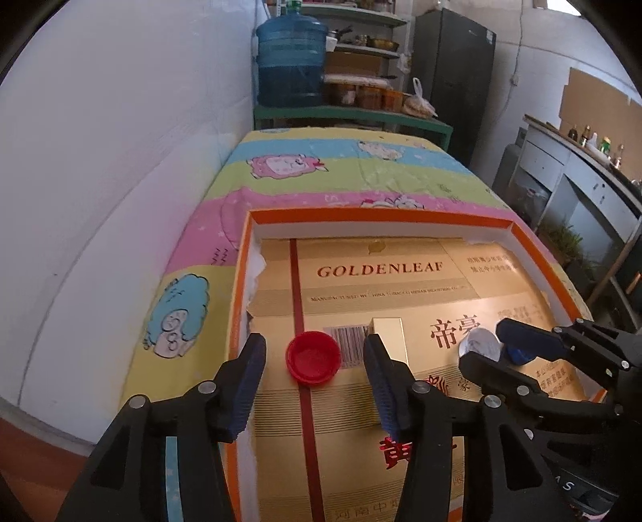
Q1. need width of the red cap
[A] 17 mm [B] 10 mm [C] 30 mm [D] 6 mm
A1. C

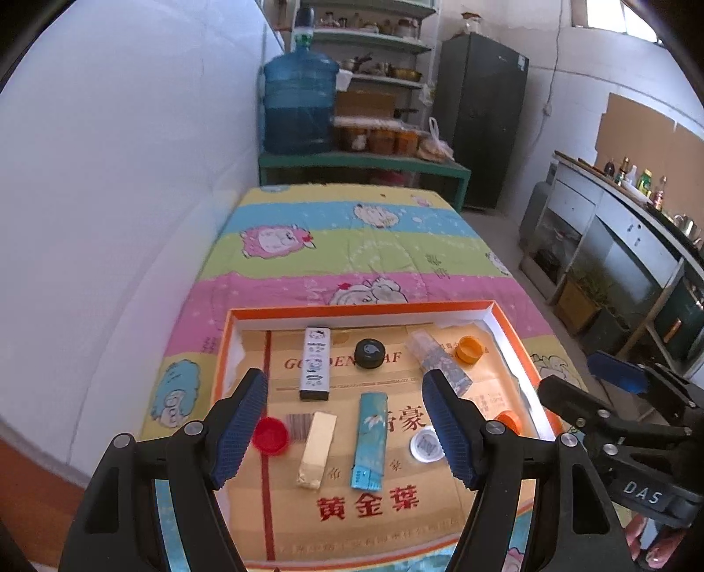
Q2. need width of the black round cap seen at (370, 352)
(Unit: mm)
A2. 29 mm

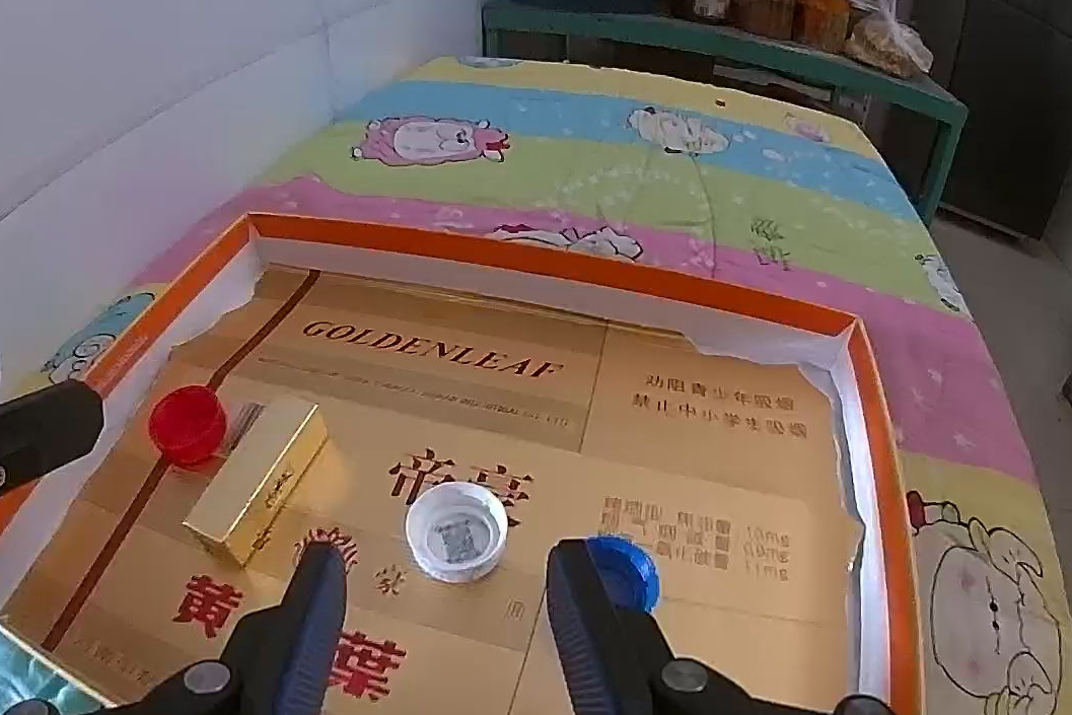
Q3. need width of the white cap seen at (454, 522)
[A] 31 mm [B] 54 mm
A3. A

